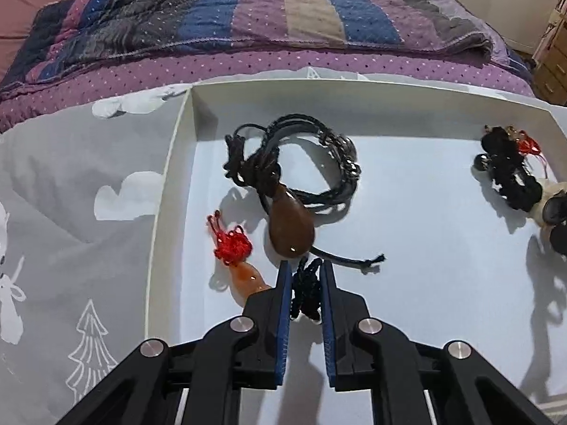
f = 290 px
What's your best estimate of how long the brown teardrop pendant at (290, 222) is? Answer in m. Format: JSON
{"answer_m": 0.034}
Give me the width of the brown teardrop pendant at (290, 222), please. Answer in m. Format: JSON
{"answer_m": 0.023}
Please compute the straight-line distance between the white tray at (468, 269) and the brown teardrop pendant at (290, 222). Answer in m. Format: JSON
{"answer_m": 0.114}
